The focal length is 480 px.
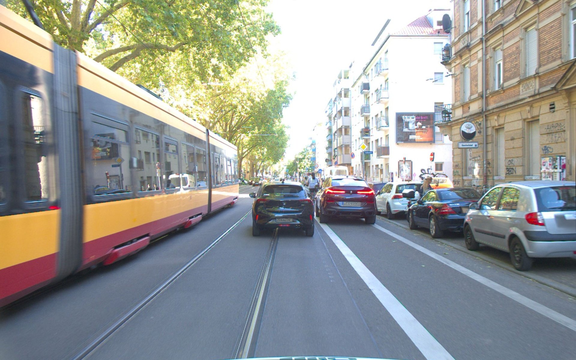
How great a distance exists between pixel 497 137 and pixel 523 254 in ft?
56.9

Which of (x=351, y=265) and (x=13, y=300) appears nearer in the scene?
(x=13, y=300)

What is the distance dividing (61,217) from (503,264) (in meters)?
7.61

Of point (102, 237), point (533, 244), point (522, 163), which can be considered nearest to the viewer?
point (102, 237)

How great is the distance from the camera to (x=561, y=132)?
1838cm

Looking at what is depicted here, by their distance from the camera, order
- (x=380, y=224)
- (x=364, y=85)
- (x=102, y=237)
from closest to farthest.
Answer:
(x=102, y=237)
(x=380, y=224)
(x=364, y=85)

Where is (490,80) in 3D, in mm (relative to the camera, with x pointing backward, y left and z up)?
(-24475, -9977, 4651)

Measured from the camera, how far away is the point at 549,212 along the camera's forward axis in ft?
26.7

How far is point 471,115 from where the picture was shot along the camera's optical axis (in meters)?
26.0

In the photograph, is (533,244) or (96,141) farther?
(533,244)

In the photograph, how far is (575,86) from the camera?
676 inches

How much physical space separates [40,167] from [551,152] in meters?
18.8

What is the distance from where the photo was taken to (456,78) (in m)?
28.9

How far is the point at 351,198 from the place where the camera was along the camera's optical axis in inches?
653

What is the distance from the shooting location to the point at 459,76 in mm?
28468

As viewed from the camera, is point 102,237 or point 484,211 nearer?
point 102,237

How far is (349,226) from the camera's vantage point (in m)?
16.3

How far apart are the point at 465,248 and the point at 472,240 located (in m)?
0.29

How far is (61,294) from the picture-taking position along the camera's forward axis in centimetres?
663

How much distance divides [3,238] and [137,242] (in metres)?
4.30

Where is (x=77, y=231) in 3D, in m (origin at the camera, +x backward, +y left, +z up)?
(-6.40, 2.84, -0.69)

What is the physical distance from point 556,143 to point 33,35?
60.9ft

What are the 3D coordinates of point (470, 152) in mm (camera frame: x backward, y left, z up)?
(-27688, -10146, 1342)
